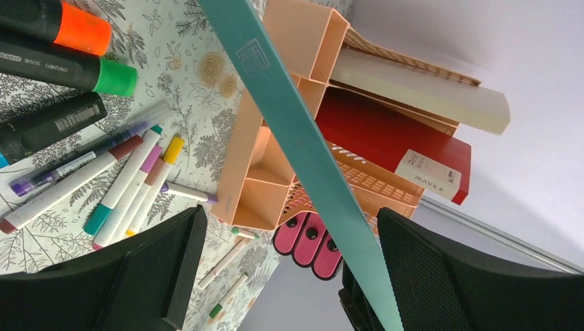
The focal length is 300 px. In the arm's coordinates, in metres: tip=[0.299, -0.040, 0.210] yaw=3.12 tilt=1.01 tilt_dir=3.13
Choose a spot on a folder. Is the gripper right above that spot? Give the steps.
Folder: at (303, 152)
Spot straight below the gripper: (72, 89)
Gap right in the picture ≈ 0.016 m
Gap up in the picture ≈ 0.023 m, after correcting for the viewing angle (in raw pixels, the point is below the landing spot)
Picture right, in the arm's axes = (cos(yaw), sin(yaw)) = (cos(3.12), sin(3.12)) = (-1.000, 0.022)
Picture up, in the arm's axes = (-sin(yaw), cos(yaw)) = (-0.022, -1.000)
Move = gap right × picture right + gap up × picture up = 0.016 × (-1.000, 0.022) + 0.023 × (-0.022, -1.000) = (-0.017, -0.023) m
New position = tip + move = (0.299, -0.040) + (-0.017, -0.023) = (0.282, -0.063) m
Length of the move = √((-0.017)² + (-0.023)²) = 0.029 m
Lined up (within 0.02 m)? 0.029 ≥ 0.02, so no
